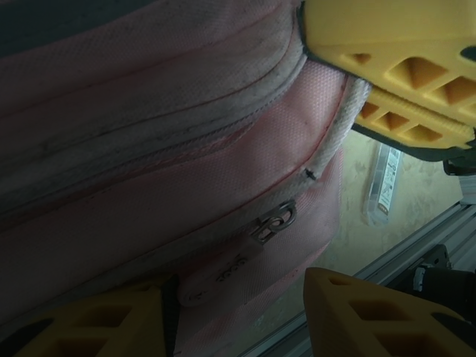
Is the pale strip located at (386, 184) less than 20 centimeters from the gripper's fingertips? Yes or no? No.
